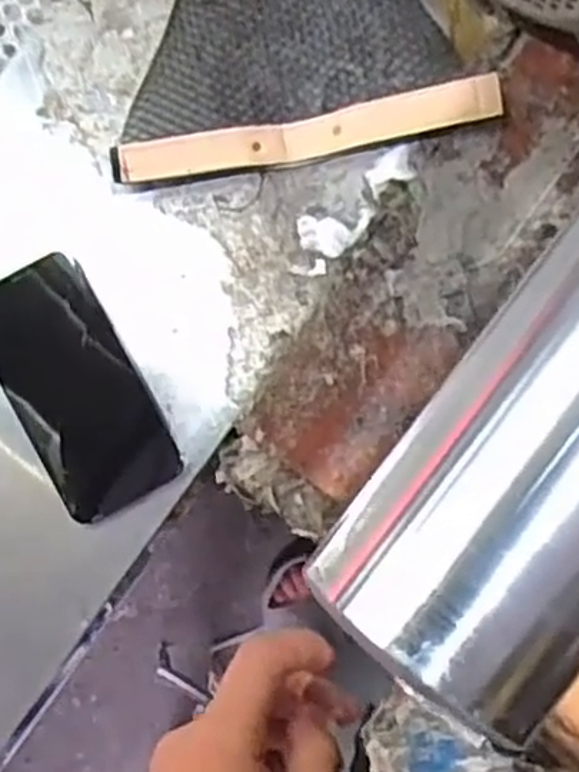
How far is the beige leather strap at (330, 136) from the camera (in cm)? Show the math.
Opposite edges: (116, 172), (503, 96)
True size ≈ 23.3 cm
Size in the image = √((503 − 116)² + (172 − 96)²) = 394 px
Focal length ≈ 920 px
Distance = focal length × true size ÷ size in the image = 920 × 23.3 ÷ 394 = 54.4 cm
